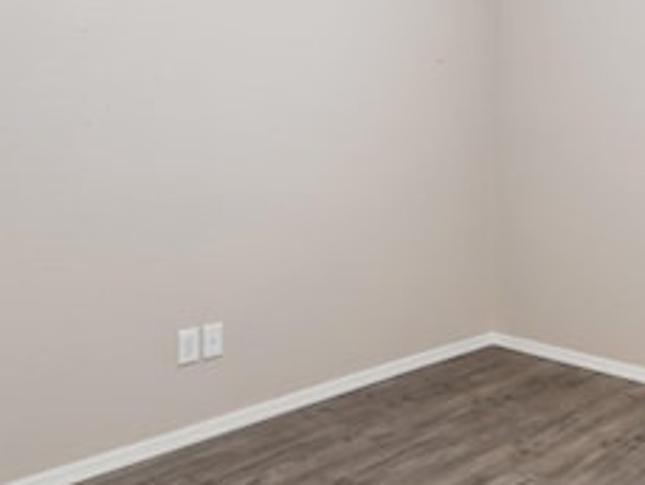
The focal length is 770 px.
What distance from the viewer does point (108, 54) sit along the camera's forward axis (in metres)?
2.94

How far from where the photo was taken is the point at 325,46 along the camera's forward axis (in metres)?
3.46

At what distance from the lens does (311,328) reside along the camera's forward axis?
3.61m

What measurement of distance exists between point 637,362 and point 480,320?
0.94m

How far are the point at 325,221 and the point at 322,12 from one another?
937mm

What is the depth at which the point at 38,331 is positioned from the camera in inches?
116

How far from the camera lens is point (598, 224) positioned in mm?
3683

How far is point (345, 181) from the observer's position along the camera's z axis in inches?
143

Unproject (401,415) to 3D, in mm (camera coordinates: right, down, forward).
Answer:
(367, 712, 3419)

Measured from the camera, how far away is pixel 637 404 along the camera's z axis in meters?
3.32

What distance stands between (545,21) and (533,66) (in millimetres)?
247

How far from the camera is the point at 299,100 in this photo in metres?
3.43

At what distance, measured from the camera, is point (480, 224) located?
419 centimetres

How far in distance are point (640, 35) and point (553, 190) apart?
941 millimetres

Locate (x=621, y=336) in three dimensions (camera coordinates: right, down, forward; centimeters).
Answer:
(146, 46, 366)

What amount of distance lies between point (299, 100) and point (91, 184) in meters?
0.92

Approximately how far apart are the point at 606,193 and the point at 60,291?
2.37 meters

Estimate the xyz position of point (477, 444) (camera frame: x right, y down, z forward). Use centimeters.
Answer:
(63, 77, 309)
